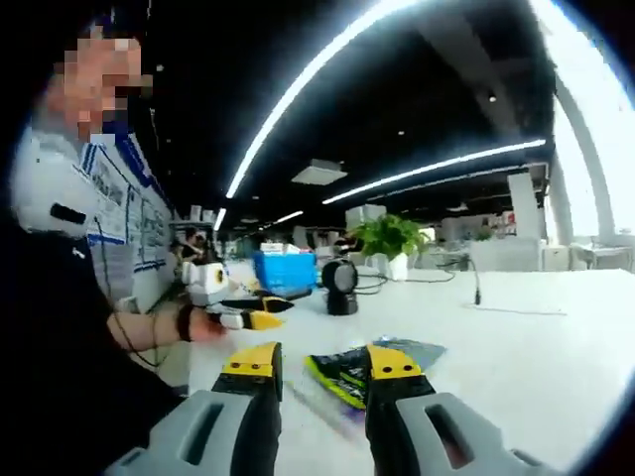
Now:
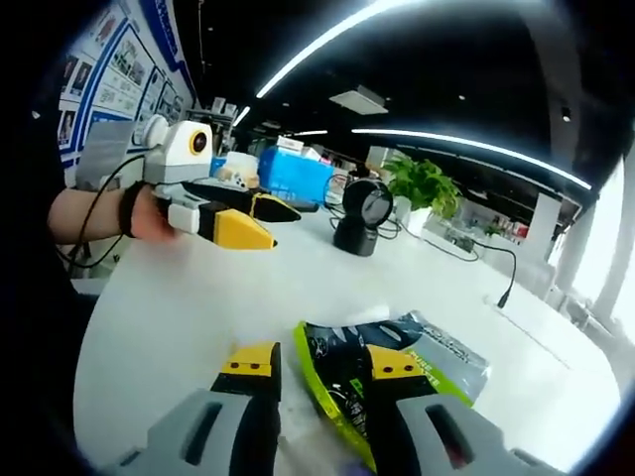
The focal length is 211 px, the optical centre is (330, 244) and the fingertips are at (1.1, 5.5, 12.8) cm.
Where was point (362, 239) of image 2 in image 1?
[347, 302]
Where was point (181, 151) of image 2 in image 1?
[213, 283]
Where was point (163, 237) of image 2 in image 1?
[212, 335]
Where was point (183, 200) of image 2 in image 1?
[227, 312]
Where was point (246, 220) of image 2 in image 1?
[265, 314]
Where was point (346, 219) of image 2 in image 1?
[331, 293]
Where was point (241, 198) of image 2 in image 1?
[257, 303]
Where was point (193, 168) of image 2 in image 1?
[221, 291]
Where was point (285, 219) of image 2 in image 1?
[287, 308]
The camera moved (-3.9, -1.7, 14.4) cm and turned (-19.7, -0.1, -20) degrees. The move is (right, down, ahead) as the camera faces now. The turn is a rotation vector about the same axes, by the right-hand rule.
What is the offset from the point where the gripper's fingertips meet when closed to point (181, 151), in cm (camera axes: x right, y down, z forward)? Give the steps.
Same point in image 1: (213, 283)
Lens distortion: too large to triangulate
Depth by eye ~ 14.7 cm
Right of the camera ~ -14.1 cm
Down from the camera ~ -8.8 cm
Offset = (right, down, depth) - fingertips = (-14.1, -8.8, 14.7) - (1.1, 5.5, 12.8) = (-15.2, -14.3, 1.9) cm
Between the fingers? no
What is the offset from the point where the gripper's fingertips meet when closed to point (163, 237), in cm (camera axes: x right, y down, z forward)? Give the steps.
Same point in image 1: (212, 335)
Lens distortion: too large to triangulate
Depth by eye ~ 19.6 cm
Right of the camera ~ -20.3 cm
Down from the camera ~ -0.9 cm
Offset = (right, down, depth) - fingertips = (-20.3, -0.9, 19.6) - (1.1, 5.5, 12.8) = (-21.4, -6.4, 6.8) cm
Between the fingers? no
